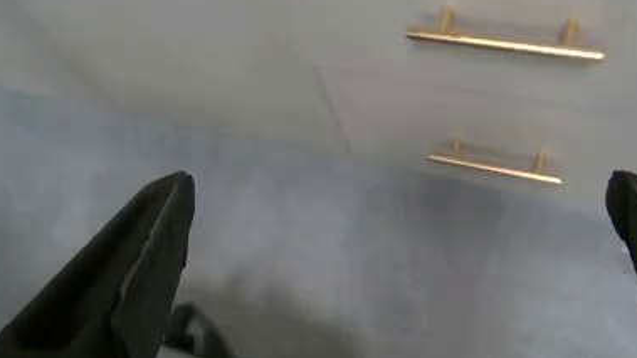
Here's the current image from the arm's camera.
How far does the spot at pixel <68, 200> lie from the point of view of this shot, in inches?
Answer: 40.0 inches
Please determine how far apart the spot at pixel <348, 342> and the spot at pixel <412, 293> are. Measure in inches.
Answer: 4.5 inches
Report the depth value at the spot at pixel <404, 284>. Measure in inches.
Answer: 30.8 inches
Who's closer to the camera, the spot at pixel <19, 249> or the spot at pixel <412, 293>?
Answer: the spot at pixel <412, 293>
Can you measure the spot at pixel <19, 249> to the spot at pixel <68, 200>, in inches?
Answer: 4.5 inches
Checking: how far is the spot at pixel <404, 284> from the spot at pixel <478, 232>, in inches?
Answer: 5.2 inches
